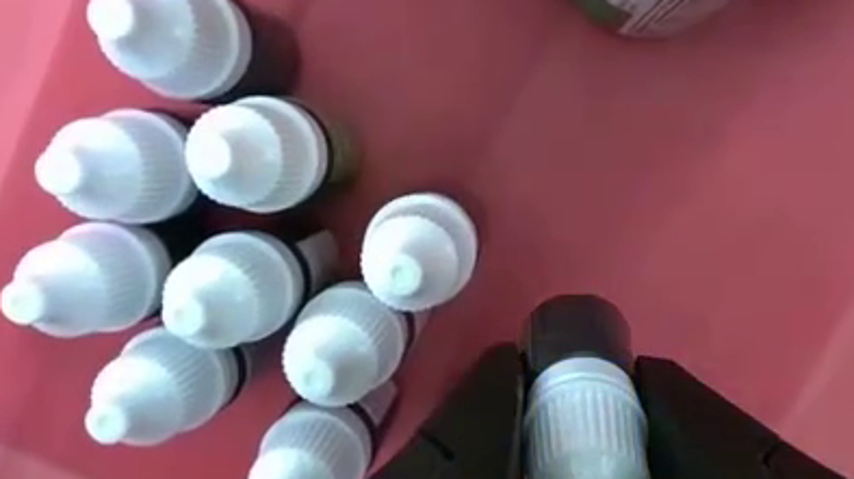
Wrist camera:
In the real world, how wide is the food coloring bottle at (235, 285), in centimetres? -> 2
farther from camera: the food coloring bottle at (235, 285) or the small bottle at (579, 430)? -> food coloring bottle
